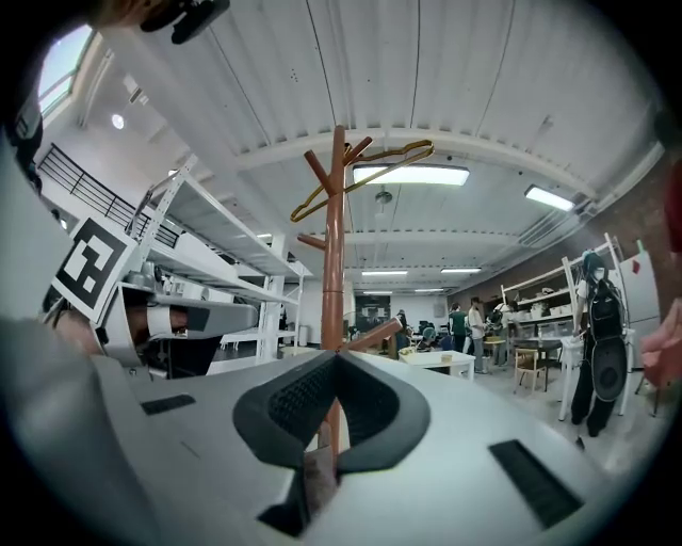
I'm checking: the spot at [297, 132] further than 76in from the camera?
nope
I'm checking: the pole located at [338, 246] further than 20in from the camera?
nope
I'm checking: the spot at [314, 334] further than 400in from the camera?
nope
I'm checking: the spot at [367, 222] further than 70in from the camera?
yep
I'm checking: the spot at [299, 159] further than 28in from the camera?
yep
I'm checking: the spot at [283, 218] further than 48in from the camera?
yep
